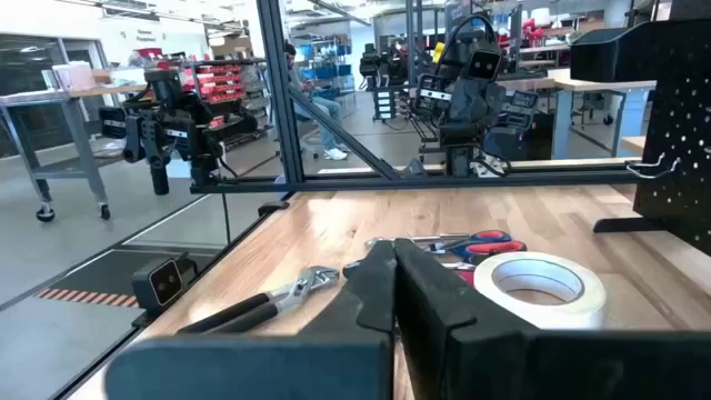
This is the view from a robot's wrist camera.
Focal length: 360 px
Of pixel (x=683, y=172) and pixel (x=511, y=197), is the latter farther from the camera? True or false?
True.
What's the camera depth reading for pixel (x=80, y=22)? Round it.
419 cm.
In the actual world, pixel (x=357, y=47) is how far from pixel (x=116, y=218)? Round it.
320 cm.
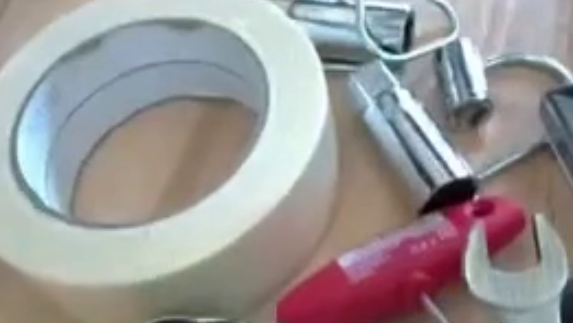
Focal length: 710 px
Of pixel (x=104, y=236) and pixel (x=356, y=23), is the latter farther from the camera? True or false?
True.
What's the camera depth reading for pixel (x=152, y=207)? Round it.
26 cm.
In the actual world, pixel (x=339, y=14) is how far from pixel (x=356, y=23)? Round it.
1 cm.
